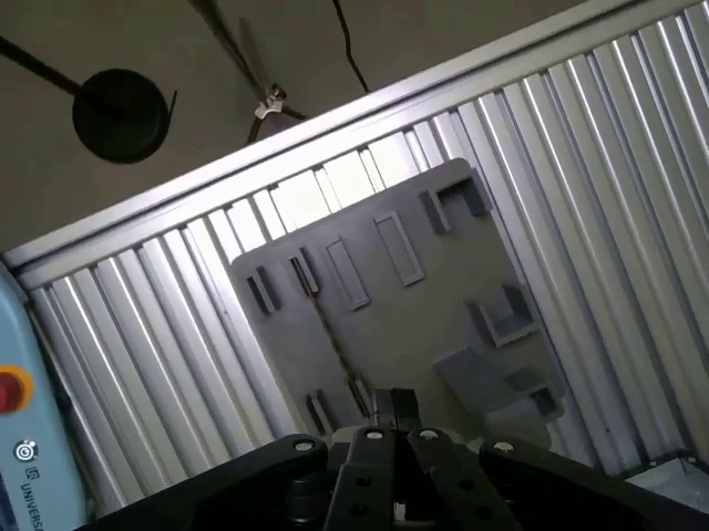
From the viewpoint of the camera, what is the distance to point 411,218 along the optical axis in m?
0.345

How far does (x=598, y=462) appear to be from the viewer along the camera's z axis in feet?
1.208

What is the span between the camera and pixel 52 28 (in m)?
1.094

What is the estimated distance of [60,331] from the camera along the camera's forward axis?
1.150 ft

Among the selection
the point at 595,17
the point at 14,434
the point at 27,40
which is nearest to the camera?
the point at 14,434

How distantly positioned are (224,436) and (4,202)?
1181 mm

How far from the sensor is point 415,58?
1.134 m

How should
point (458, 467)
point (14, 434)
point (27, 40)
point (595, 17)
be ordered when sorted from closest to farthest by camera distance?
1. point (458, 467)
2. point (14, 434)
3. point (595, 17)
4. point (27, 40)

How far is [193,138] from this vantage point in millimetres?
1134

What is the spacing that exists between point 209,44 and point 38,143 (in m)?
0.517

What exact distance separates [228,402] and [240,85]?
98.2 cm

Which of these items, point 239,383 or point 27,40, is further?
point 27,40

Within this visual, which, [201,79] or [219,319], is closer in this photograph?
[219,319]

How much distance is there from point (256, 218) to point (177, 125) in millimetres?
930

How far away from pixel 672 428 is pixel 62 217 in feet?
4.402

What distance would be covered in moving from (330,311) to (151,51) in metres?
1.087

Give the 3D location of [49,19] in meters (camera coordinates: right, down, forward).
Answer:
(-0.771, -0.633, 1.092)

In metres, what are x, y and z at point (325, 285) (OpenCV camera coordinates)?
(-0.024, 0.012, 0.345)

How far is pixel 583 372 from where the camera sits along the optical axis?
14.34 inches

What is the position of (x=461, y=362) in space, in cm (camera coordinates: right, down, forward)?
(8.0, 6.9, 32.9)

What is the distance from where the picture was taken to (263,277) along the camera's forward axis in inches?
13.17

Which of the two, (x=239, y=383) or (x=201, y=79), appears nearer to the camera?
(x=239, y=383)

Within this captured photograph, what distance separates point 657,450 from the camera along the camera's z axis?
36.9 cm
